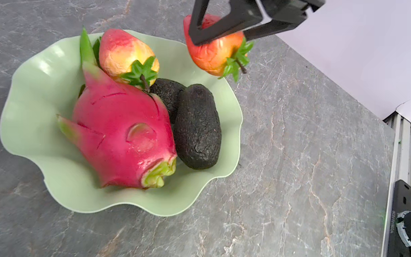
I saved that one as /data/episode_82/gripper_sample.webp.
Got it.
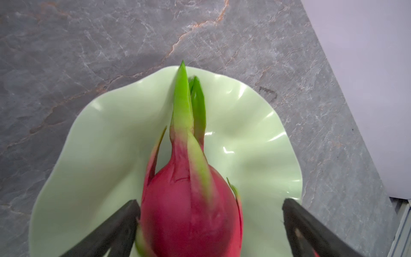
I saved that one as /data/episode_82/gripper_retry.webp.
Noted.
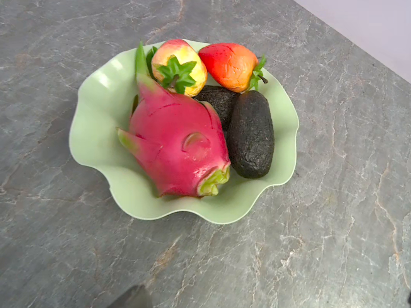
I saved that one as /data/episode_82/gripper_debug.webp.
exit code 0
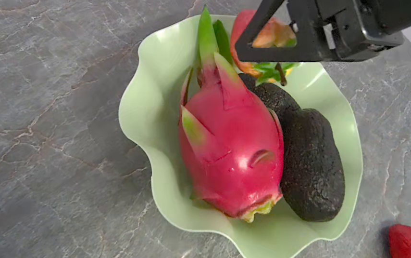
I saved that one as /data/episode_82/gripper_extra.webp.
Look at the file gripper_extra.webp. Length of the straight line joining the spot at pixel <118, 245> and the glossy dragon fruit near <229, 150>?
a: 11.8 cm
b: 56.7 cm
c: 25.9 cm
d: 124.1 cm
a

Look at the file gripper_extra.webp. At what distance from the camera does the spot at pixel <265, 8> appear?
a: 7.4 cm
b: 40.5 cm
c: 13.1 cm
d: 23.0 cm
d

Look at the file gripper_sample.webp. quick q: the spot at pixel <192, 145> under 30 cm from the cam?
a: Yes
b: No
a

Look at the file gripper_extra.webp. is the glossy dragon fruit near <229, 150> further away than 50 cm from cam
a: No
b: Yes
a

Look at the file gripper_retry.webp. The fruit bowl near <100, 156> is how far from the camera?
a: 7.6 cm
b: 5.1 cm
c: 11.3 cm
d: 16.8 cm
c

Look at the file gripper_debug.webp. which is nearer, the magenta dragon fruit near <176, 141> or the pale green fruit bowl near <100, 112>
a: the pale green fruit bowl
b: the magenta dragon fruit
b

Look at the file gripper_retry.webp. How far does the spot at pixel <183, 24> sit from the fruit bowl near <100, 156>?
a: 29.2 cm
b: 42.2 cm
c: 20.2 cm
c

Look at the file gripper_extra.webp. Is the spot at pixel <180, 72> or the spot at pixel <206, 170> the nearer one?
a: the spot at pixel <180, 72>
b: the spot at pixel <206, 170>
b

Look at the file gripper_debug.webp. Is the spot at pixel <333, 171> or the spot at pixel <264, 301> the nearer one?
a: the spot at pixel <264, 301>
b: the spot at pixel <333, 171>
a

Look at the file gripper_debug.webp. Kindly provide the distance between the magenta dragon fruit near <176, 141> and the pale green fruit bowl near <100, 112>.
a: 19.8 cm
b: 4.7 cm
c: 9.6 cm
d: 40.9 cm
c

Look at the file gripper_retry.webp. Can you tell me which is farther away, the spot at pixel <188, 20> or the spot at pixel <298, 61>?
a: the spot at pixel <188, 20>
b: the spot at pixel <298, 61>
b

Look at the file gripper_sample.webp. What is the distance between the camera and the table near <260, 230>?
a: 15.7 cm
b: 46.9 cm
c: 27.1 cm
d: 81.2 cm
c

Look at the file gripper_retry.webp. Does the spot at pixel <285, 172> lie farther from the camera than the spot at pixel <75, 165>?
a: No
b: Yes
b

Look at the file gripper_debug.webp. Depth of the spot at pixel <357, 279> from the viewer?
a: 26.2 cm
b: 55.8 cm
a

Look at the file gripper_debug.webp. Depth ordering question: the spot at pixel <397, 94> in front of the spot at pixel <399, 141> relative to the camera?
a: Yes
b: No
b

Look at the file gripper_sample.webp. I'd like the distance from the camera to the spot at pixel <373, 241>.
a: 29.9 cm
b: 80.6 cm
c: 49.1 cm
a

